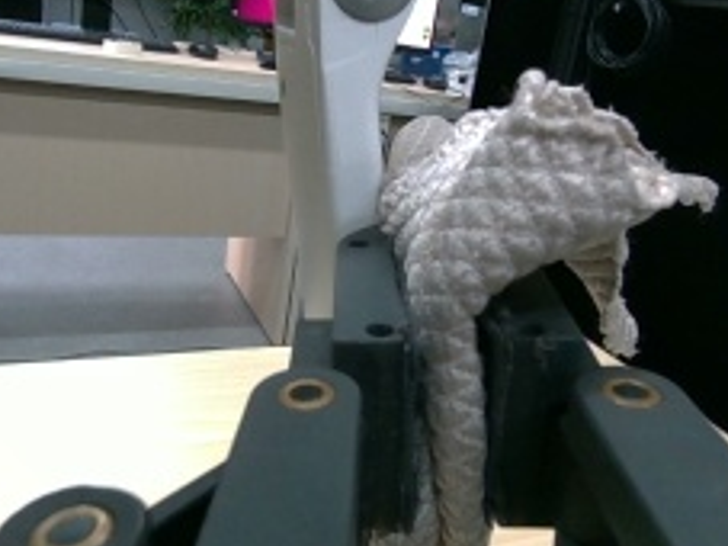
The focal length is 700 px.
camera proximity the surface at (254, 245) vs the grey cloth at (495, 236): grey cloth at (495, 236)
